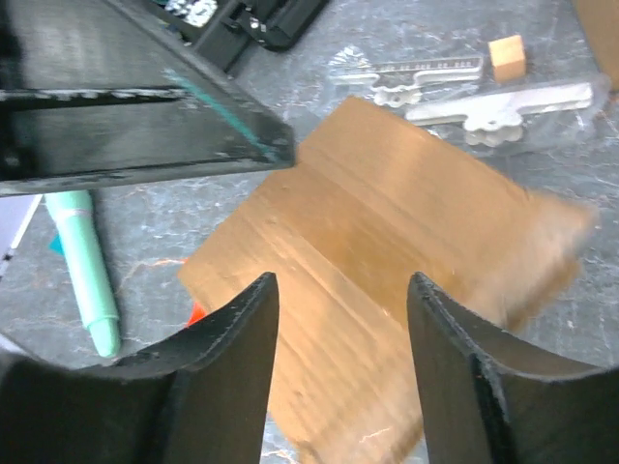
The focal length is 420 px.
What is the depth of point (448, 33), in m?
0.40
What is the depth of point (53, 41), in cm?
10.6
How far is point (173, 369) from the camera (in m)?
0.07
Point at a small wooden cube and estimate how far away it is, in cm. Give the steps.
Location: (508, 57)
Edges: (504, 38), (512, 79)
Apparent size = √((512 - 504)² + (79 - 38)²) = 42 px
Physical size ≈ 3.4 cm
Distance = focal length × physical size / apparent size = 420 × 3.4 / 42 = 34.0 cm
